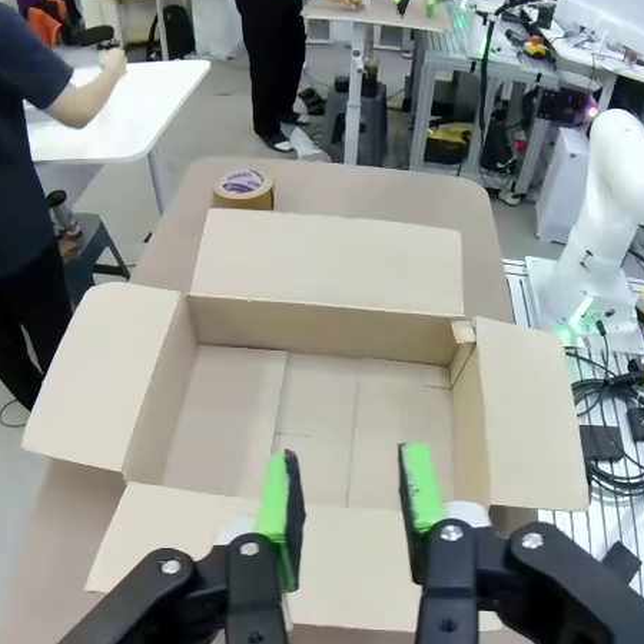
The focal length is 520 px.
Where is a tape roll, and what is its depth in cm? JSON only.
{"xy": [248, 189], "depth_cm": 86.6}
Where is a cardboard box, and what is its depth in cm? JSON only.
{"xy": [175, 389], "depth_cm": 60.8}
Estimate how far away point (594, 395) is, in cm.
82.1
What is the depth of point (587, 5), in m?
1.699
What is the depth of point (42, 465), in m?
1.482
